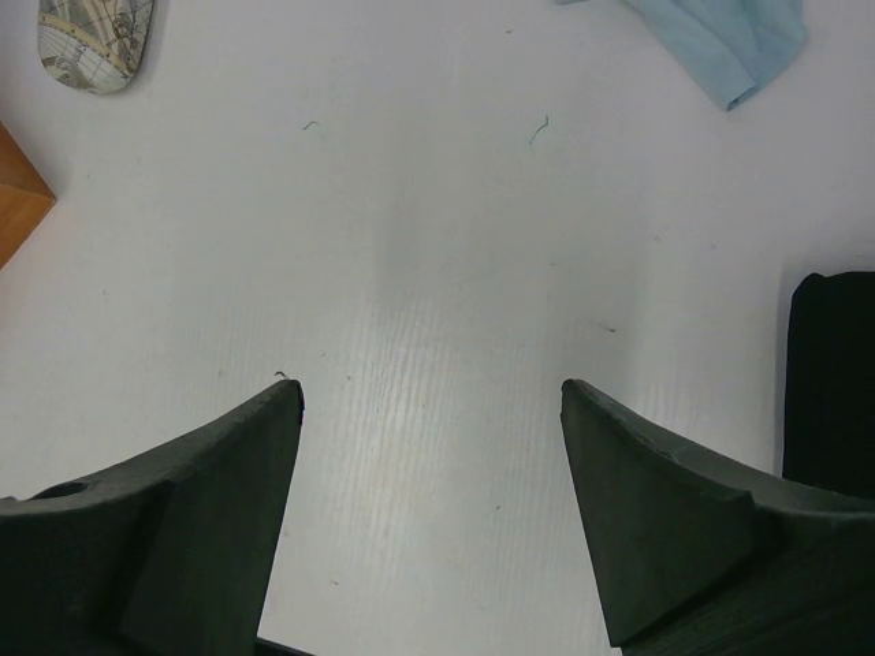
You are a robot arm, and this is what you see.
forward reach from the gripper tips to the light-blue cloth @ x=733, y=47 = 18.1 centimetres
TCP lateral offset to the map-patterned case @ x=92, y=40 = Left by 20.7 centimetres
forward gap from the gripper tips along the tool axis to the map-patterned case = 25.8 centimetres
fingertip-to-light-blue cloth lateral offset = Right by 14.3 centimetres
